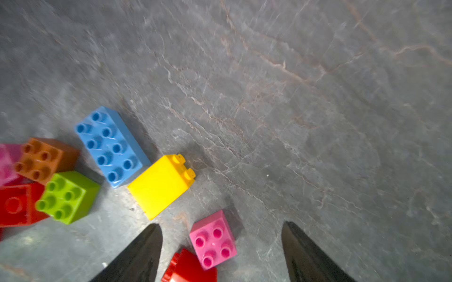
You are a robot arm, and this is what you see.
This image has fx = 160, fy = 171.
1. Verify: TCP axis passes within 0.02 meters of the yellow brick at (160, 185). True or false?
false
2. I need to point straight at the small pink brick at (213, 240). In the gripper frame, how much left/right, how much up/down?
0.008 meters left / 0.044 meters down
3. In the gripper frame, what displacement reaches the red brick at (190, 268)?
0.027 meters left / 0.064 meters down / 0.012 meters forward
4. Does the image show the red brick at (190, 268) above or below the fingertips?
below
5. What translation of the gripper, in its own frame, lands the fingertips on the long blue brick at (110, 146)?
0.099 meters left / 0.021 meters up / 0.059 meters forward
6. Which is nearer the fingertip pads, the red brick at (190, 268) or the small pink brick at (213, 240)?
the small pink brick
